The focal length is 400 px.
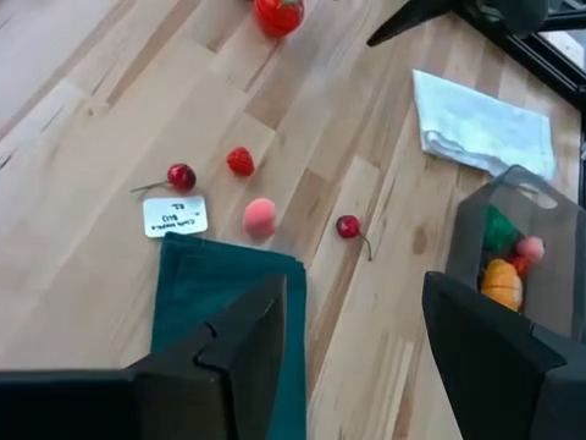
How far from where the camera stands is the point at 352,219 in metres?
0.395

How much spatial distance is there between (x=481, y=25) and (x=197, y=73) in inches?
19.03

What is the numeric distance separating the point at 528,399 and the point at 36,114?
38.7cm

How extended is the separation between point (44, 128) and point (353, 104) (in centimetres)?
30.9

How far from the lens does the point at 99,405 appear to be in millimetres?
36

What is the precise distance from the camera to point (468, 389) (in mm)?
78

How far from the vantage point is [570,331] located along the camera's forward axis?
1.331 ft

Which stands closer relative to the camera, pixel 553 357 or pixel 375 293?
pixel 553 357

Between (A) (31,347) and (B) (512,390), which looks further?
(A) (31,347)

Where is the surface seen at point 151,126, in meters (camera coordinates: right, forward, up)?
(-0.126, 0.368, 0.084)

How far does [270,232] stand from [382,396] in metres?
0.186

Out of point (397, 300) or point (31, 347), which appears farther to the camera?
point (397, 300)

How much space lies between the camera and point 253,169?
0.378 m

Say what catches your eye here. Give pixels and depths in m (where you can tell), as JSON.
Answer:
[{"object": "dark red cherry", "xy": [181, 177], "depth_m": 0.344}, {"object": "red strawberry", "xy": [242, 159], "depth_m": 0.370}, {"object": "red tomato", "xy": [278, 12]}]

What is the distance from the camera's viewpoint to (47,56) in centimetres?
35.5

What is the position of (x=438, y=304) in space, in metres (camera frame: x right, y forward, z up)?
(0.035, 0.091, -0.020)

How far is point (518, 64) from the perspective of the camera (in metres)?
0.637

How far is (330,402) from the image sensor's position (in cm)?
34.4
